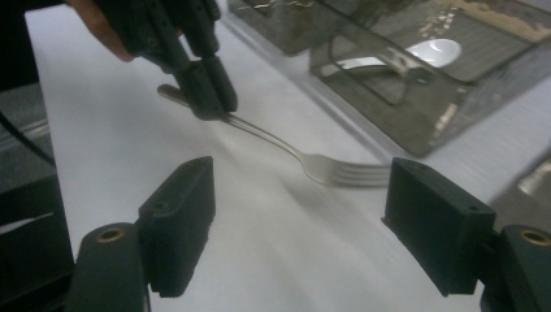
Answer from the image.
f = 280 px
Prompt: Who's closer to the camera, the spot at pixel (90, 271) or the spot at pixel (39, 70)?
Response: It looks like the spot at pixel (90, 271) is nearer.

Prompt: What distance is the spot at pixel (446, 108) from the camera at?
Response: I'd say 0.19 m.

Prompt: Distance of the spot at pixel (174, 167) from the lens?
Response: Looks like 0.23 m.

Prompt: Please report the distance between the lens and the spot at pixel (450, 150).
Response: The depth is 0.23 m.

